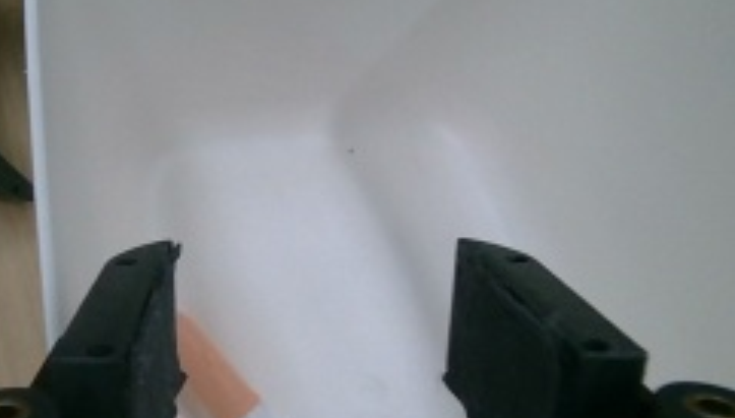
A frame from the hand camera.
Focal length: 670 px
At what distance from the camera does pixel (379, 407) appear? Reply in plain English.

The camera is 244 mm from pixel (379, 407).

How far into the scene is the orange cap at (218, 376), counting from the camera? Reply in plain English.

Maybe 225 mm.

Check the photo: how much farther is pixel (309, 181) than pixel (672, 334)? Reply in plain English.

45 mm.

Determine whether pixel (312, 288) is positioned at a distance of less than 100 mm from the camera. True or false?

False

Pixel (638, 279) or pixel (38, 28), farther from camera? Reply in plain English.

Pixel (638, 279) sits farther back.

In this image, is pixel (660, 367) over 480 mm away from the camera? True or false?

False

